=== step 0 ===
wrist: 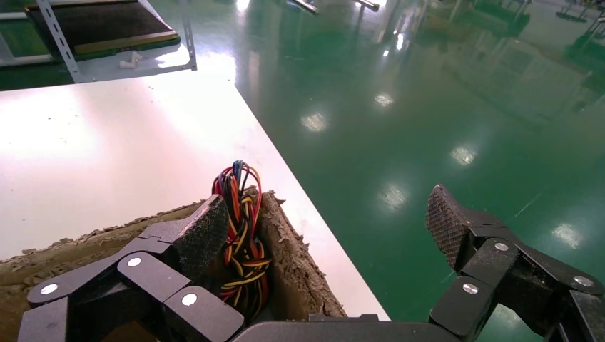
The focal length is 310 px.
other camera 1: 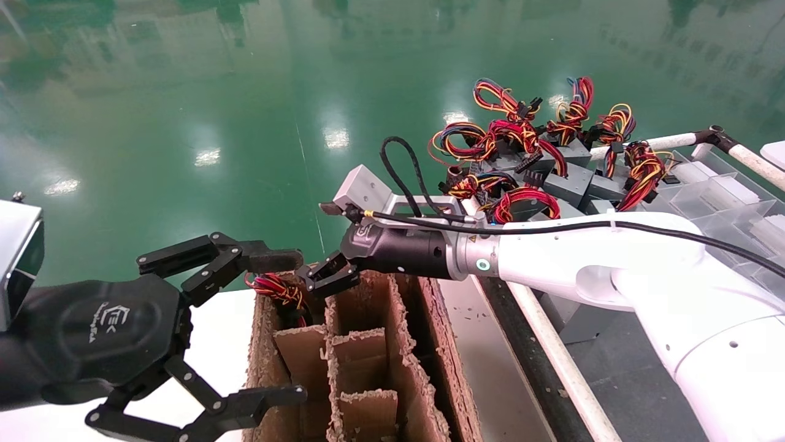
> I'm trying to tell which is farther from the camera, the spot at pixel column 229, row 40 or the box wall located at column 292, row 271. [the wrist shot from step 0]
the spot at pixel column 229, row 40
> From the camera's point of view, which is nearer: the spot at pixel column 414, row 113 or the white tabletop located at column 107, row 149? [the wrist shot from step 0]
the white tabletop located at column 107, row 149
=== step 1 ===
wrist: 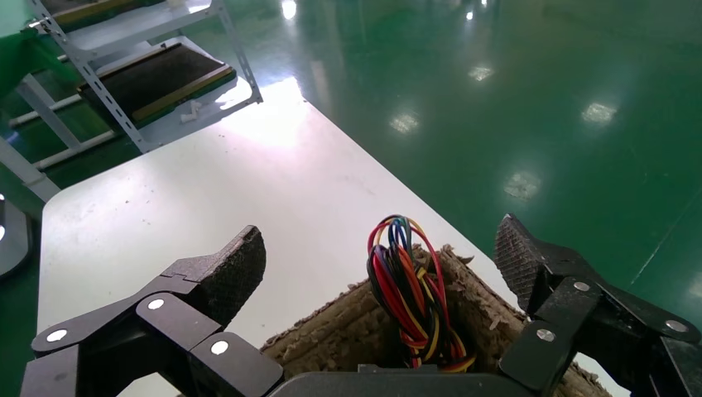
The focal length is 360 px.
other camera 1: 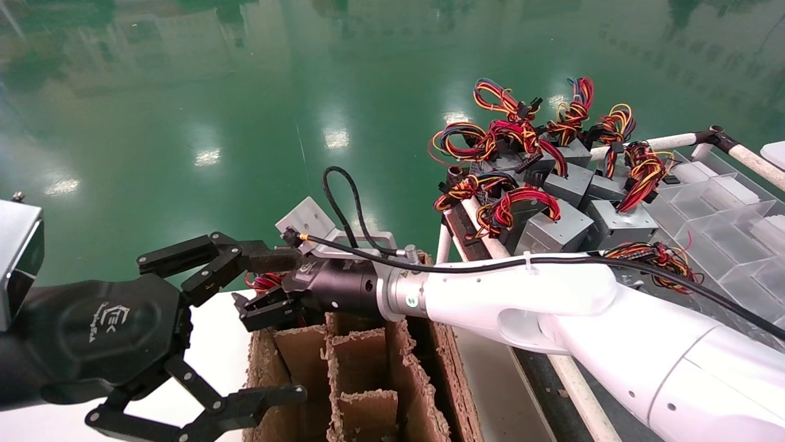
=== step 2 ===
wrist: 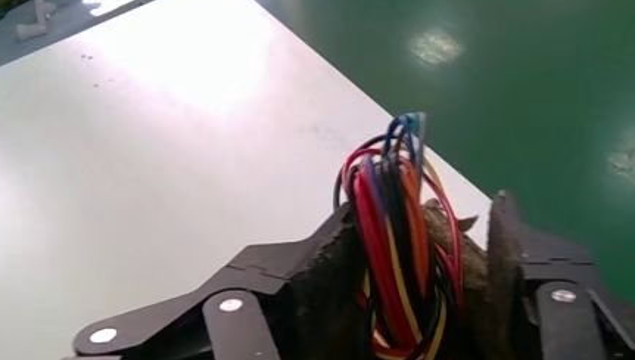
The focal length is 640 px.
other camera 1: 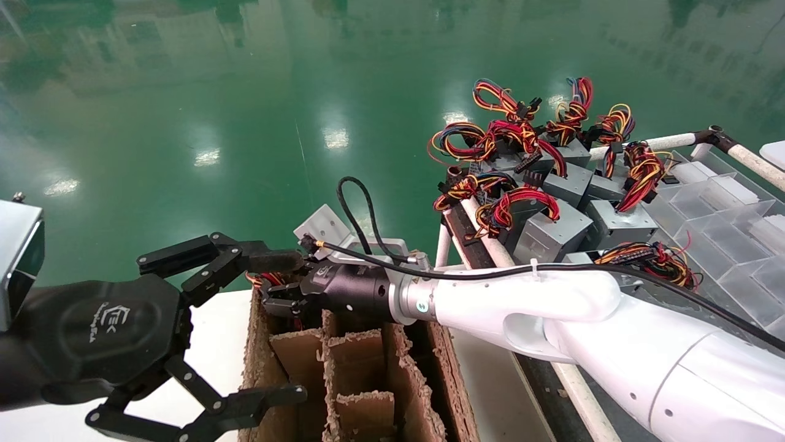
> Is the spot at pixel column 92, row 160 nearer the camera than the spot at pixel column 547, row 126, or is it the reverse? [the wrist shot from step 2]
the spot at pixel column 92, row 160
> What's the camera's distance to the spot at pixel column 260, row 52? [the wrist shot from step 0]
2.53 meters
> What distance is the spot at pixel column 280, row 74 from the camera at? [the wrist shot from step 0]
2.32 meters
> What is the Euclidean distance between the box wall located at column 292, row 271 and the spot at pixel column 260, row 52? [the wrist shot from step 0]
2.56 meters
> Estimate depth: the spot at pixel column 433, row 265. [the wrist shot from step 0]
1.34 meters
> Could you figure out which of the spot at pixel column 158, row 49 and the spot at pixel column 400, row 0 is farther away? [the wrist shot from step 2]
the spot at pixel column 400, row 0
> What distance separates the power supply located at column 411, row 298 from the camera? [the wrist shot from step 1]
0.16 meters
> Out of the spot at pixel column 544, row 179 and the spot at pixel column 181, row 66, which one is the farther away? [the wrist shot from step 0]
the spot at pixel column 544, row 179
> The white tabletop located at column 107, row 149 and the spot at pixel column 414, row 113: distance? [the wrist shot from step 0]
1.91 meters
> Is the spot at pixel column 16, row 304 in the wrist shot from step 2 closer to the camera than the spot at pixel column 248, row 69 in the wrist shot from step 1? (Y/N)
Y
